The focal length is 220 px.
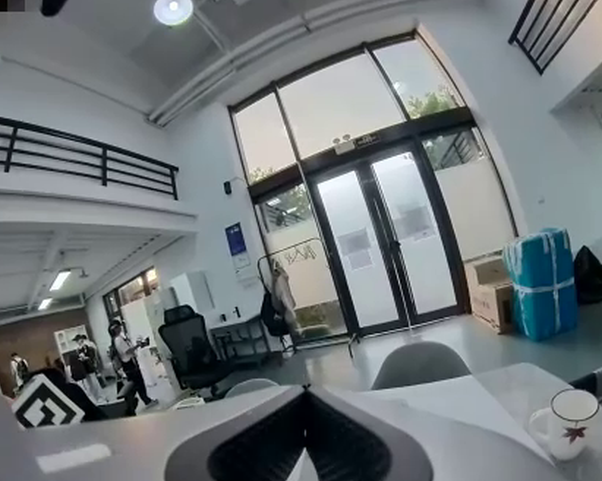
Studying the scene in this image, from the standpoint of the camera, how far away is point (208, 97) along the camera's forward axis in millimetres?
3468

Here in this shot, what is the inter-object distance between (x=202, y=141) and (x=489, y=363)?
464.7 centimetres

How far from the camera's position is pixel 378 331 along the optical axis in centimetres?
268.3

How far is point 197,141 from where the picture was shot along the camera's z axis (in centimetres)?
353.4

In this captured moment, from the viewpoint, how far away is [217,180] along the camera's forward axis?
10.923 feet

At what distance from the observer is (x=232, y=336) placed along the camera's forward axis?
9.624ft

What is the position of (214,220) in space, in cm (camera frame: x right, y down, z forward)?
(-131.4, -33.4, 330.3)

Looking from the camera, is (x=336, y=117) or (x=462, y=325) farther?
(x=336, y=117)

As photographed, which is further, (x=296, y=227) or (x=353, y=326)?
(x=296, y=227)

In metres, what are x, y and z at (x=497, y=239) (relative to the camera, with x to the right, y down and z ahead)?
(2.463, -0.109, 2.250)

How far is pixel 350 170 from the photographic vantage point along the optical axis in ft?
9.667

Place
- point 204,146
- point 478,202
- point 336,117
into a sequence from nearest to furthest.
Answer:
point 478,202 < point 336,117 < point 204,146

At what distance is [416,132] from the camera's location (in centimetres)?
262.1

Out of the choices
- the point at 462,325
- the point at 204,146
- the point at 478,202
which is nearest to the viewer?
the point at 462,325

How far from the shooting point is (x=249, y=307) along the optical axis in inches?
118.49

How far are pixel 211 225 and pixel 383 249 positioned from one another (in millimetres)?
2515

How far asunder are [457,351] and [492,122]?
2.716 metres

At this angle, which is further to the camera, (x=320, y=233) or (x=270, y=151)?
(x=270, y=151)

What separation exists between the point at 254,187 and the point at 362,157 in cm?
163.4

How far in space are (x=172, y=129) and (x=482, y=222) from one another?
5.238 meters

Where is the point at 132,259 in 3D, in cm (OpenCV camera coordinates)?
(-346.6, 28.2, 396.1)

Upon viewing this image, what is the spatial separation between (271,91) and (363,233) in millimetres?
2822

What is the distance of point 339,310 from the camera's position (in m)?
2.857
